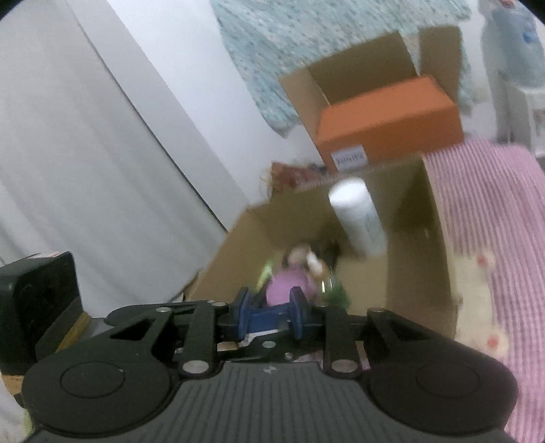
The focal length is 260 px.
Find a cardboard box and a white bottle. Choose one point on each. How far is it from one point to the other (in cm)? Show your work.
Cardboard box: pixel (362, 99), depth: about 68.3 cm
White bottle: pixel (351, 200), depth: about 29.3 cm
Gap across the image: about 42.4 cm
Depth gap = 68.3 - 29.3 = 39.0 cm
Straight-line distance = sqrt(gap across the image^2 + depth gap^2) = sqrt(42.4^2 + 39.0^2) = 57.6 cm
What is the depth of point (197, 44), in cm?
101.3
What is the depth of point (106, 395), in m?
0.038
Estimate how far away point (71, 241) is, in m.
0.841
